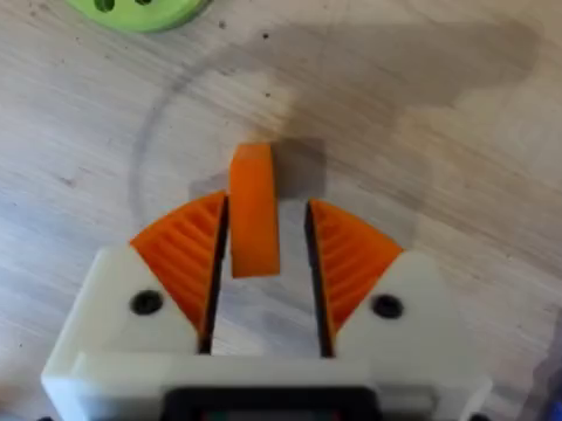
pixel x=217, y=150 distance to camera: 9.6 inches.
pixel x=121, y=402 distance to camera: 4.5 inches.
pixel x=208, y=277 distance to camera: 6.2 inches.
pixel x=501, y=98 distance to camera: 9.5 inches.
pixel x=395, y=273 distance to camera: 6.4 inches.
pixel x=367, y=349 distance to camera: 5.1 inches.
